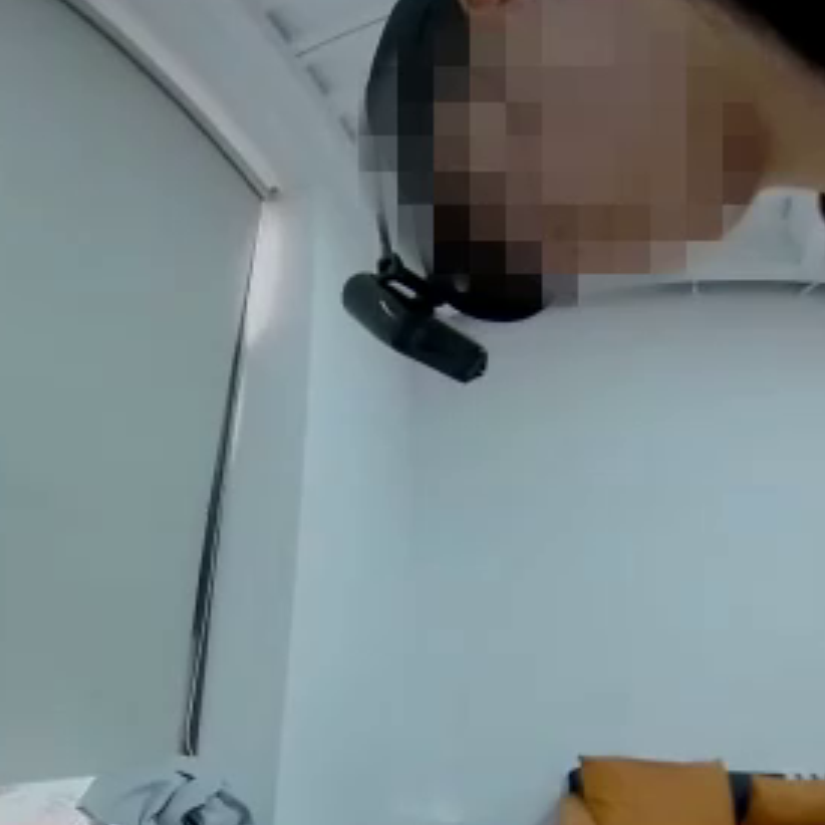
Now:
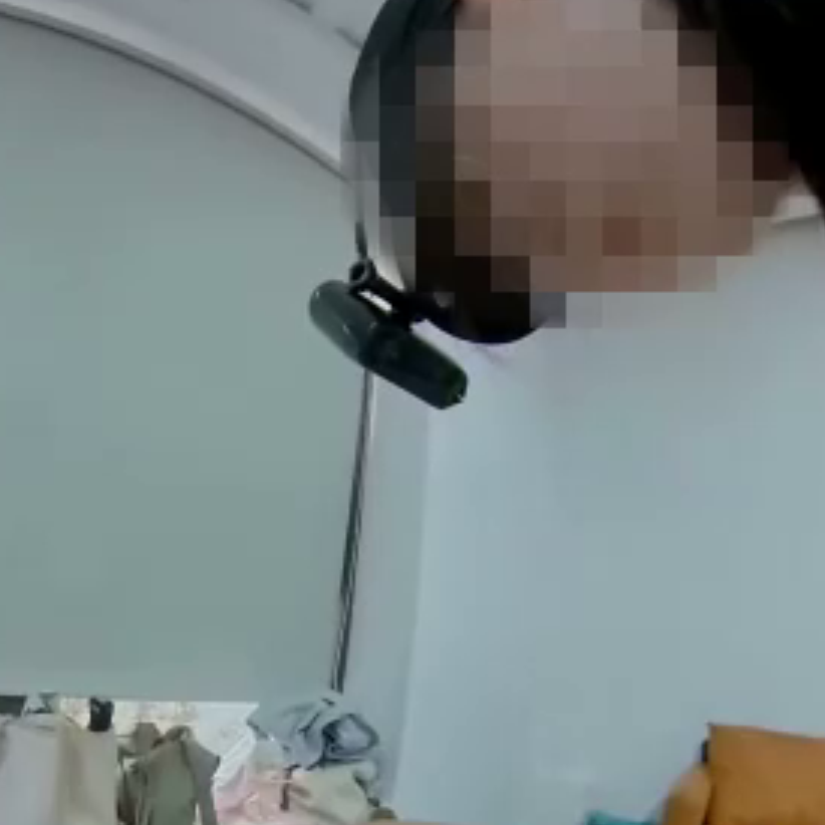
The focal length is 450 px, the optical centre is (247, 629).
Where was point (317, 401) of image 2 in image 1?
[178, 398]
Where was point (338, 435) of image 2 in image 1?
[199, 441]
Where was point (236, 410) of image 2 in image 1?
[76, 391]
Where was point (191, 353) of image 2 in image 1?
[26, 309]
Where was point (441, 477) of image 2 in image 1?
[311, 502]
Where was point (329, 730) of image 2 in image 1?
[192, 815]
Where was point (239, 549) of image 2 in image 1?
[65, 574]
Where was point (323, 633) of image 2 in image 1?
[172, 682]
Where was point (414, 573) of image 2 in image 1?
[285, 611]
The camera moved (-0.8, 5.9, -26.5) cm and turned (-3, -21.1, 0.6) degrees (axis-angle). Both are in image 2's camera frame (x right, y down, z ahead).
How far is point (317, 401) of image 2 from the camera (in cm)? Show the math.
Same point in image 1: (178, 398)
Lens distortion: too large to triangulate
Depth ≈ 128.0 cm
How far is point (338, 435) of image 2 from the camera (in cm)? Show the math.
Same point in image 1: (199, 441)
Lens distortion: too large to triangulate
Depth ≈ 133.5 cm
